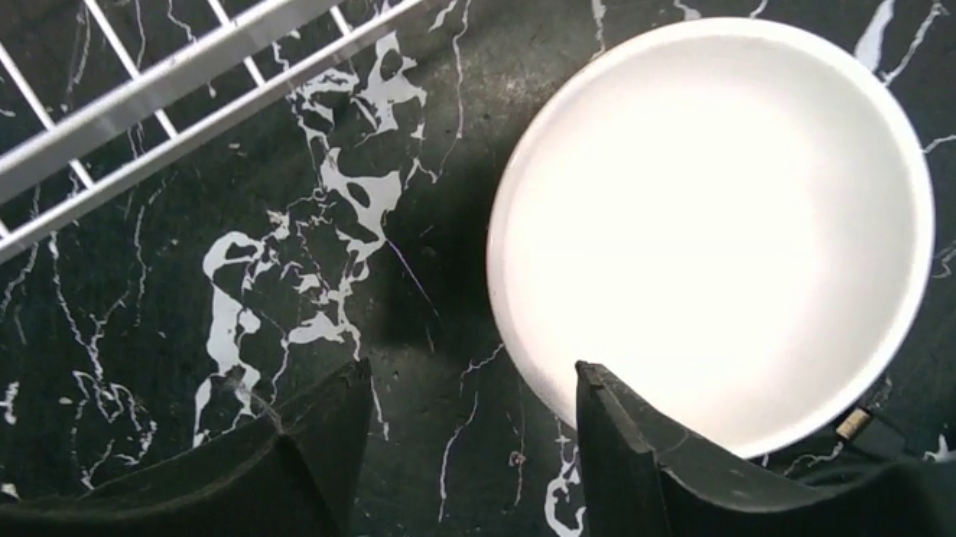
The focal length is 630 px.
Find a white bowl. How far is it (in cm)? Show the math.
Position in the image: (711, 230)
Edge pixels: (498, 190), (928, 272)
Size in pixels = √((928 − 498)² + (272 − 190)²) = 438 px
Physical size ≈ 11.6 cm
Distance = focal length × physical size / size in pixels = 630 × 11.6 / 438 = 16.7 cm
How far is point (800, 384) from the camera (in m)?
0.180
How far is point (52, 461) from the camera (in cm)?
22.7
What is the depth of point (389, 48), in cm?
20.0
